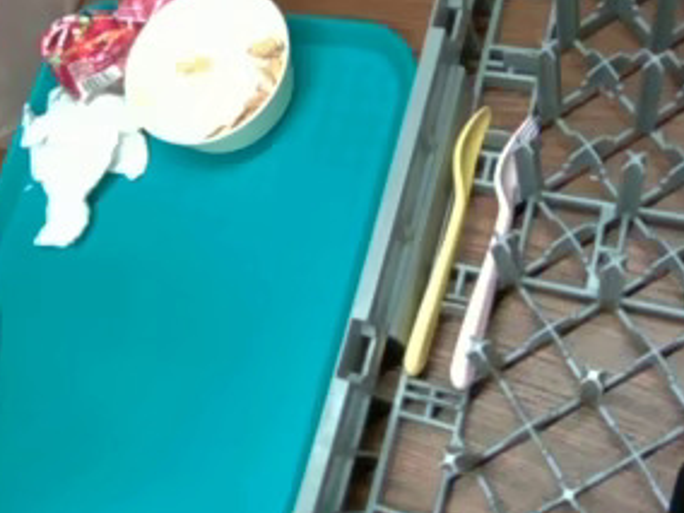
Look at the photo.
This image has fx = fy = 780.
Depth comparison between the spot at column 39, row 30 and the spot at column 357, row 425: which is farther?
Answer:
spot at column 39, row 30
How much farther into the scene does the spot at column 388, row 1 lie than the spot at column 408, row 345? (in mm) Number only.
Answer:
107
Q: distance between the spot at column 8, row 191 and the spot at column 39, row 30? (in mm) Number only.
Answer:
128
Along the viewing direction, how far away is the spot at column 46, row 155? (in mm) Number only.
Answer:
564
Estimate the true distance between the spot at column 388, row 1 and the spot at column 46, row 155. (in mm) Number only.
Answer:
273
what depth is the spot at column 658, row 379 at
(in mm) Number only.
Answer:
424
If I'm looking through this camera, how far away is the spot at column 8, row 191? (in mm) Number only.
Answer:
576
